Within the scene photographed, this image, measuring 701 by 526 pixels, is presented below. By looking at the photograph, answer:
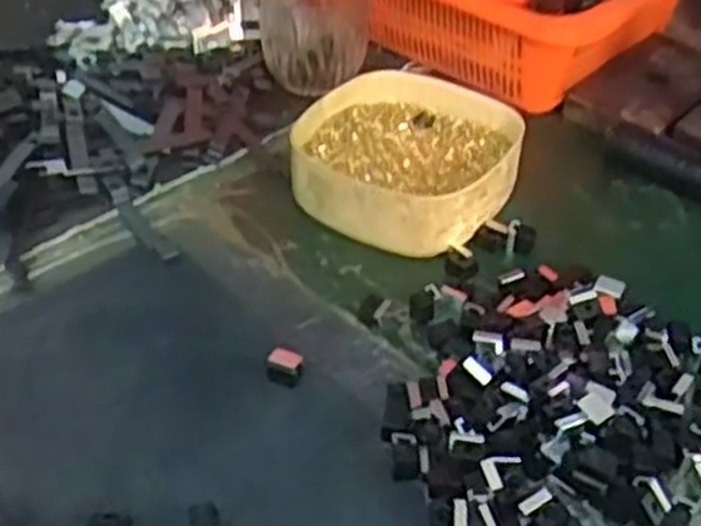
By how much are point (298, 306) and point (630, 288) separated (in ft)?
0.648

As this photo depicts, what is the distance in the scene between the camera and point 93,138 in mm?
665

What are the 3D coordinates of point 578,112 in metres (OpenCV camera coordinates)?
(0.177, -0.117, 0.730)

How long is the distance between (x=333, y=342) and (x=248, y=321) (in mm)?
52

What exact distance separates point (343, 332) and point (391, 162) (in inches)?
5.92

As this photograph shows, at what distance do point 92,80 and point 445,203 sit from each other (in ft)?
1.031

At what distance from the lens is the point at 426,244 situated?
0.597m

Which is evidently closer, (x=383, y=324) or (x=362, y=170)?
(x=383, y=324)

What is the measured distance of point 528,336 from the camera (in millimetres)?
524

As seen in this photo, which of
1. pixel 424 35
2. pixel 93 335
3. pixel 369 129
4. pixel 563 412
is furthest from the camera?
pixel 424 35

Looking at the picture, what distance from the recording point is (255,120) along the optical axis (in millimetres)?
696

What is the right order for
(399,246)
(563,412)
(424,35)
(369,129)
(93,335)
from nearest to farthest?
(563,412), (93,335), (399,246), (369,129), (424,35)

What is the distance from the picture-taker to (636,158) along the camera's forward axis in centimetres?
67.0

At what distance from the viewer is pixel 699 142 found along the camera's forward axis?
680 millimetres

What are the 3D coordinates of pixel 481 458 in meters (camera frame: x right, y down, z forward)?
(0.062, 0.093, 0.448)

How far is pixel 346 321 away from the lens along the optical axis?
553 millimetres

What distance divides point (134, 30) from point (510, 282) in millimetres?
390

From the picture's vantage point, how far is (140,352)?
0.531m

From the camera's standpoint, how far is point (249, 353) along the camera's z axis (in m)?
0.526

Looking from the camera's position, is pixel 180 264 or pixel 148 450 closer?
pixel 148 450

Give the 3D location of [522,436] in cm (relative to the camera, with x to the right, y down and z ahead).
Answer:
(8.6, 8.7, 47.0)

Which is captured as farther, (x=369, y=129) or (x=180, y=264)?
(x=369, y=129)

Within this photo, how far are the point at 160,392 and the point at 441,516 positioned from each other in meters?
0.168
